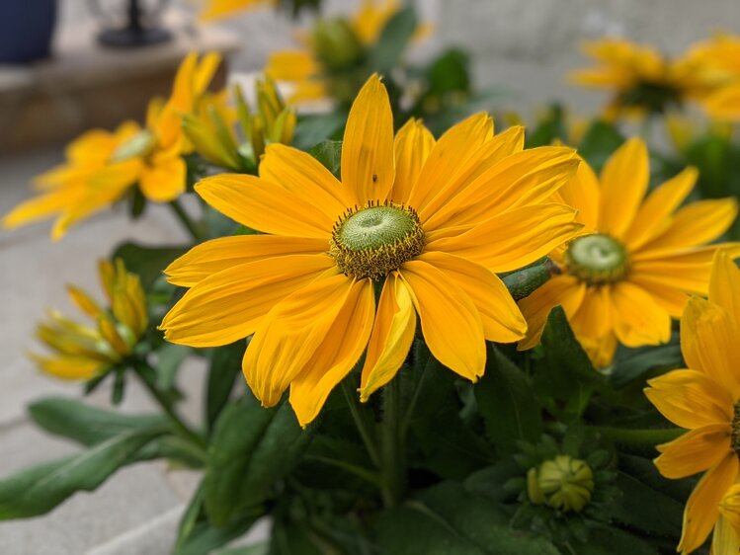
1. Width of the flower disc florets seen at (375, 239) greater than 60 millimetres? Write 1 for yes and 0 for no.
0
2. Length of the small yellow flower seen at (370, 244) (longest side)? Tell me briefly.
Roughly 107 millimetres at its longest.
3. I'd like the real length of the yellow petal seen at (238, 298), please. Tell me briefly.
Roughly 43 millimetres.
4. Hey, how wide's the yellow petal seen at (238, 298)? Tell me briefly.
Maybe 16 millimetres.
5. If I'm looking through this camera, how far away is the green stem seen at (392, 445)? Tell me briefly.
374 millimetres or so.
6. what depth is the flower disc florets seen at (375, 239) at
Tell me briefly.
Looks like 321 millimetres.
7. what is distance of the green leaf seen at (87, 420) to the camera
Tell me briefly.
About 484 millimetres from the camera.
